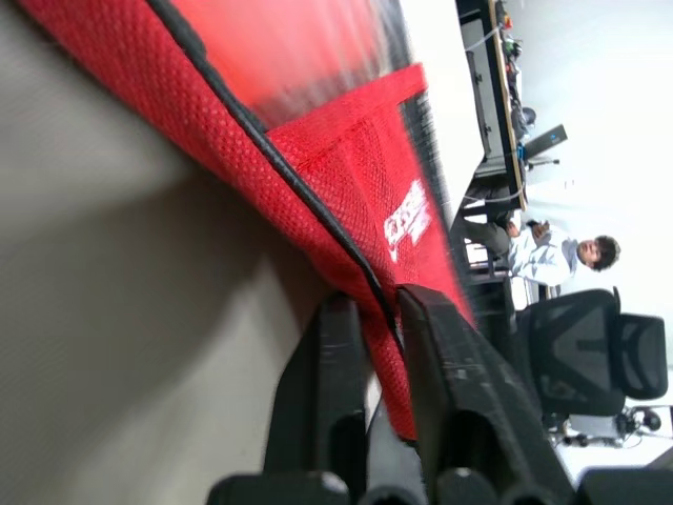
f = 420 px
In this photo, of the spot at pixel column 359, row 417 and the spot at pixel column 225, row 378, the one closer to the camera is the spot at pixel column 359, row 417.
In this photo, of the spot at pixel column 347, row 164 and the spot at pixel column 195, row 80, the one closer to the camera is the spot at pixel column 195, row 80.
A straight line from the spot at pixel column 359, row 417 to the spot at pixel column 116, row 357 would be 5.0 centimetres long.
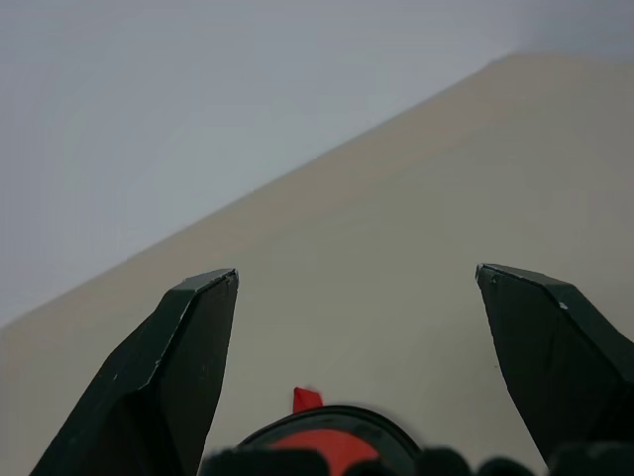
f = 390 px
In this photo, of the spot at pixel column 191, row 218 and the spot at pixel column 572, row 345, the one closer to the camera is the spot at pixel column 572, row 345.
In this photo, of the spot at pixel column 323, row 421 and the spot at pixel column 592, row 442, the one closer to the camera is the spot at pixel column 592, row 442.
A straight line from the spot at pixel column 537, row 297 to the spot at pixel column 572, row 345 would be 1.2 centimetres long.
